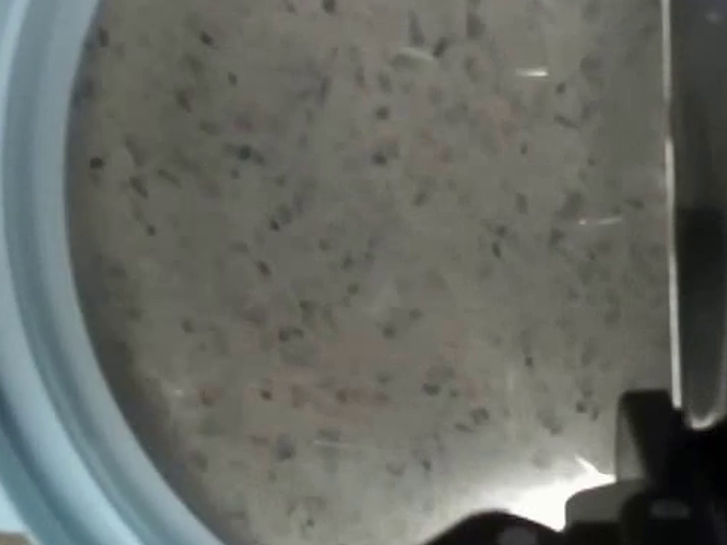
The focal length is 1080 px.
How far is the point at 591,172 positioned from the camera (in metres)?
0.177

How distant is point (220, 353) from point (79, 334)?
23 millimetres

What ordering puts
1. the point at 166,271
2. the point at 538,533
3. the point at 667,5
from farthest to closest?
the point at 166,271 > the point at 667,5 > the point at 538,533

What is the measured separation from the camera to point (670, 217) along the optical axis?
0.545 feet

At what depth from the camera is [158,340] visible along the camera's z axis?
184 millimetres

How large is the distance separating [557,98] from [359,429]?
0.209 ft

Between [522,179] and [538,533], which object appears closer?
[538,533]

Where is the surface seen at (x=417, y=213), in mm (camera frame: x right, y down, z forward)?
(9, -10, 180)

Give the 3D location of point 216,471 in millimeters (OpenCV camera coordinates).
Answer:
(-24, 34, 184)

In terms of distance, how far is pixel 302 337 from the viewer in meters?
0.182

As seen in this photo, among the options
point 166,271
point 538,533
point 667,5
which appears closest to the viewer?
point 538,533

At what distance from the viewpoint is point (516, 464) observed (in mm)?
180

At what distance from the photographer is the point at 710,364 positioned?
0.537 ft

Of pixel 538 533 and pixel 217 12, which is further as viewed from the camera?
pixel 217 12

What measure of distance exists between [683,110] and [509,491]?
6.9cm

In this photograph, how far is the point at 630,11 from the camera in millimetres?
176

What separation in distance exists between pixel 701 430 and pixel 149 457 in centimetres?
9.0

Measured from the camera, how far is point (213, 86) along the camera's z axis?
18.1 centimetres

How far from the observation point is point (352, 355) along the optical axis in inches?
7.14

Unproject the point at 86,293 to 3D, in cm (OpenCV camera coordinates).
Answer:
(-4.4, 0.4, 18.4)

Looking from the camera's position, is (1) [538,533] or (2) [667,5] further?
(2) [667,5]
